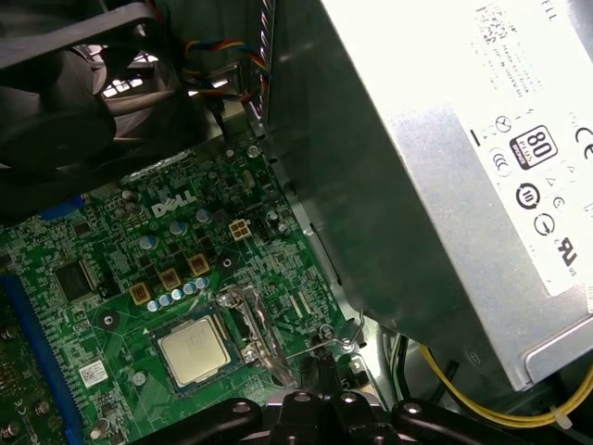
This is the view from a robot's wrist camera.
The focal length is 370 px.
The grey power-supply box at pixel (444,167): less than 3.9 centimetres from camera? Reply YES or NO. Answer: NO
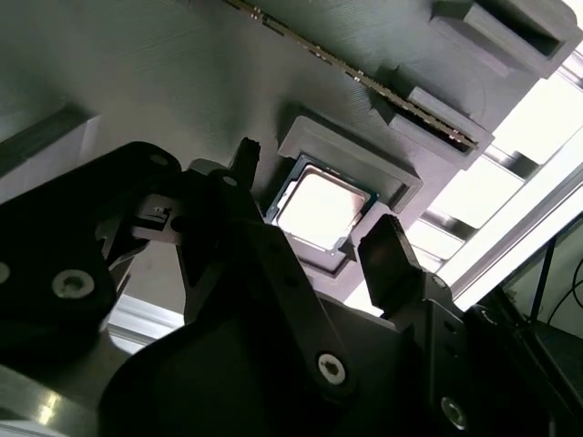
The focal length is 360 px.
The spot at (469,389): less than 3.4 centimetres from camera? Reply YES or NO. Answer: NO
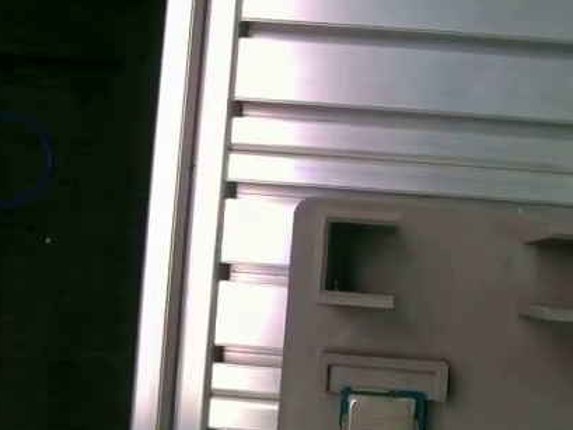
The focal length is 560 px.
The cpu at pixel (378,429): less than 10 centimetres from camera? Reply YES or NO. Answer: NO
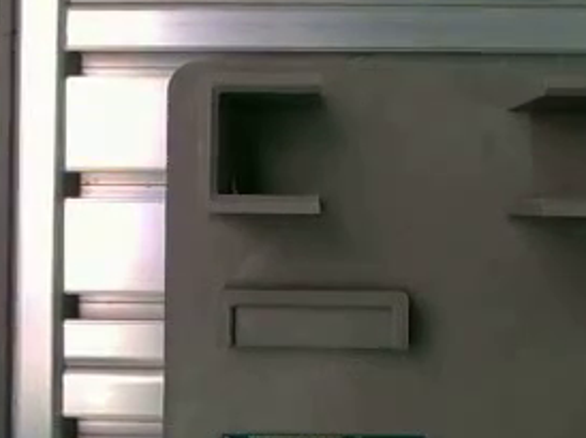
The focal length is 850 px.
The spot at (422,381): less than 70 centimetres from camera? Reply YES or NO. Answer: YES
